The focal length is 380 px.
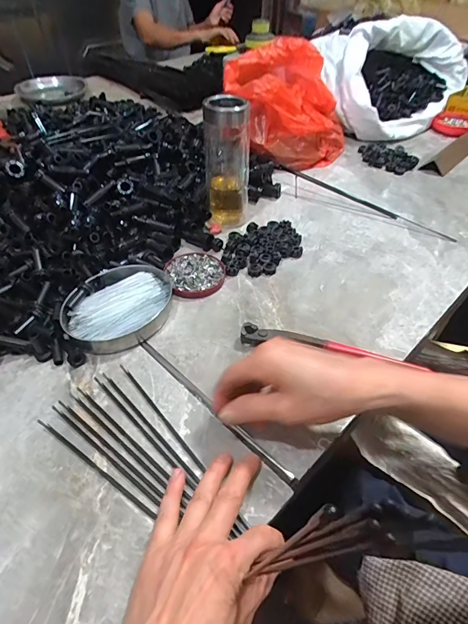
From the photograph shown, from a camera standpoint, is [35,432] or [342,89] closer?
[35,432]

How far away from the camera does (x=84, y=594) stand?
27.5 cm

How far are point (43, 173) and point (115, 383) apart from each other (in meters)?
0.357

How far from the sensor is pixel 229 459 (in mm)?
337

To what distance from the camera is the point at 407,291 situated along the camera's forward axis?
49.8 centimetres

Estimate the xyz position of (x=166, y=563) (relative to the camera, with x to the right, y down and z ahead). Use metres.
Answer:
(-0.046, 0.170, 0.260)

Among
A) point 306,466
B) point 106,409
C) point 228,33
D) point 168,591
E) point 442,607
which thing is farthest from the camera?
point 228,33

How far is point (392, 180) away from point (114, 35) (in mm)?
1581

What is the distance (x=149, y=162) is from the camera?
26.54 inches

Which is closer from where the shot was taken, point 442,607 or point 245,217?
point 442,607

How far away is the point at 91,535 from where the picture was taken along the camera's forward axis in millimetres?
301

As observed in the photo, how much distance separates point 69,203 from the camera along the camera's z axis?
55.3 cm

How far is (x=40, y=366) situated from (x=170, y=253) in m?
0.223

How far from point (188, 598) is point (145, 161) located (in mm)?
633

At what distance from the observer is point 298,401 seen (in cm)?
29.2

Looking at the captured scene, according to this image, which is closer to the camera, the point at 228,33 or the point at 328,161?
the point at 328,161

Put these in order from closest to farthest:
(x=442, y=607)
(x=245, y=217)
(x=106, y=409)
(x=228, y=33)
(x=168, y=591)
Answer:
(x=168, y=591), (x=106, y=409), (x=442, y=607), (x=245, y=217), (x=228, y=33)

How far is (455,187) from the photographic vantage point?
68.4cm

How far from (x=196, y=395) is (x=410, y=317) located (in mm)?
276

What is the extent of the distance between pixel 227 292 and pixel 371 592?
442 mm

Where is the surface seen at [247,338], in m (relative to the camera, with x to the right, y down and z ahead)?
(0.015, 0.030, 0.430)

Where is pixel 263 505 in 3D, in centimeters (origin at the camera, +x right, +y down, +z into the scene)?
(2.4, 15.9, 31.7)

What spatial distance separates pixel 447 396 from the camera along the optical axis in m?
0.295
